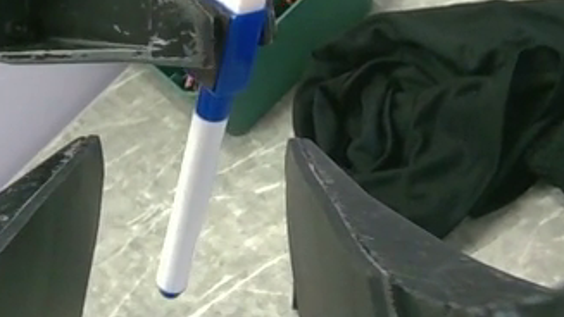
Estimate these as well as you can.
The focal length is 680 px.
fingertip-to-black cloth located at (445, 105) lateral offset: 0.181 meters to the right
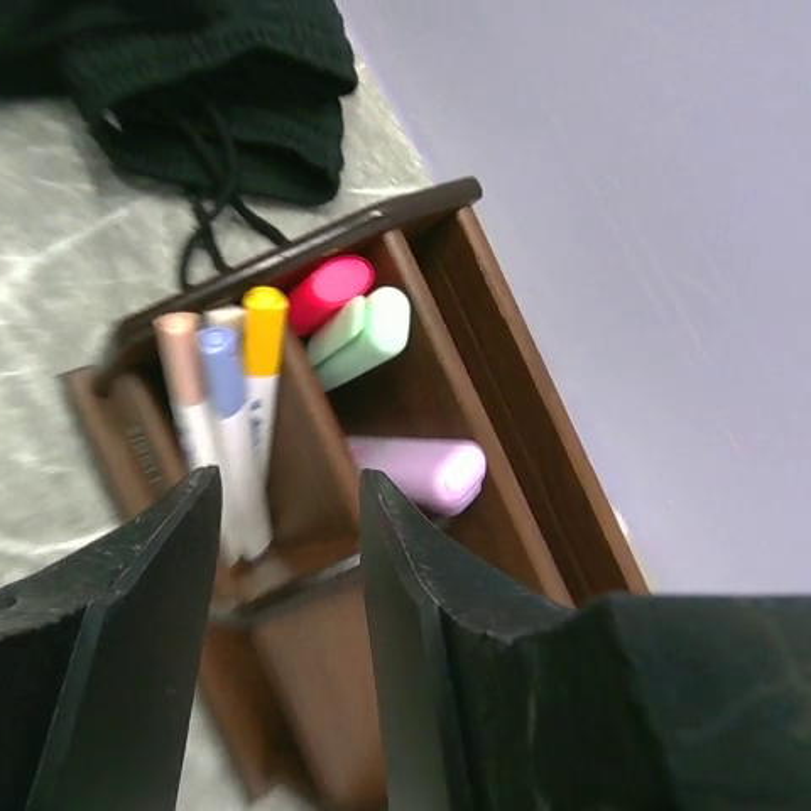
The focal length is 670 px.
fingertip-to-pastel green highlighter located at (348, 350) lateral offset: 0.018 meters to the right
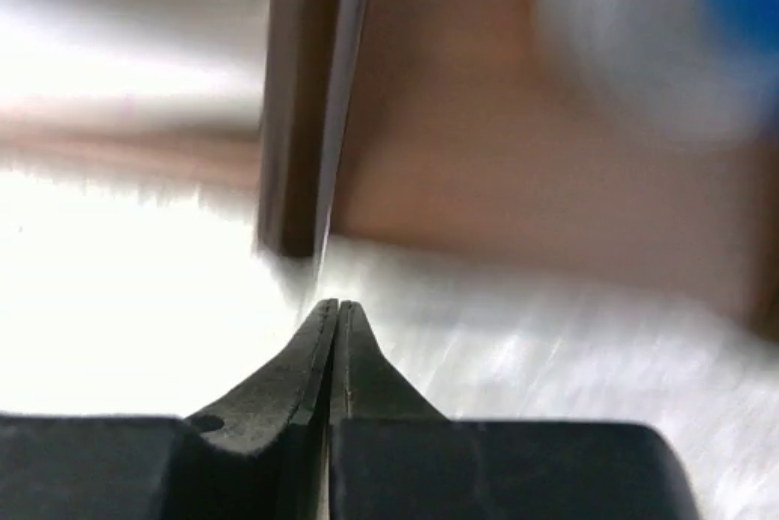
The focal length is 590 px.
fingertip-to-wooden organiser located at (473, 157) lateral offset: 0.037 meters to the right
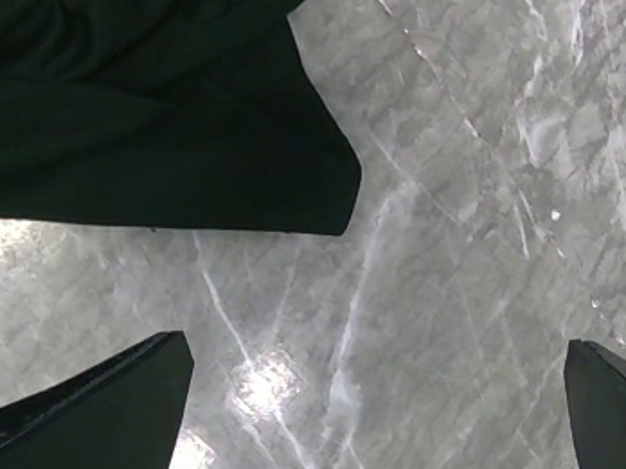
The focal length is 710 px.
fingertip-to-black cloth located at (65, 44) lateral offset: 0.098 meters to the left
